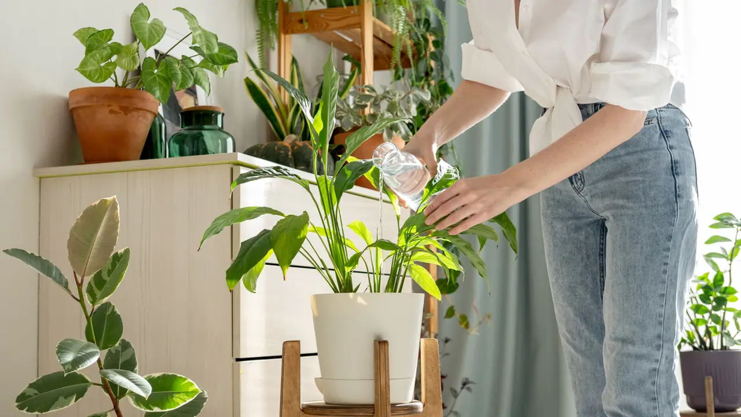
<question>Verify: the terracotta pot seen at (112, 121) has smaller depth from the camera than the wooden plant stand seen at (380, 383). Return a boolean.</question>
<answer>false</answer>
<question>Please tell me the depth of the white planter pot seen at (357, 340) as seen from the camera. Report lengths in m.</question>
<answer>2.21</answer>
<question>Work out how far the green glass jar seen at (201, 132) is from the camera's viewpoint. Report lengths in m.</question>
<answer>2.84</answer>
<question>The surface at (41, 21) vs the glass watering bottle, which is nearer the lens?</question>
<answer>glass watering bottle</answer>
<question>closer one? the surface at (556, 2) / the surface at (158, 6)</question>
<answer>surface at (556, 2)</answer>
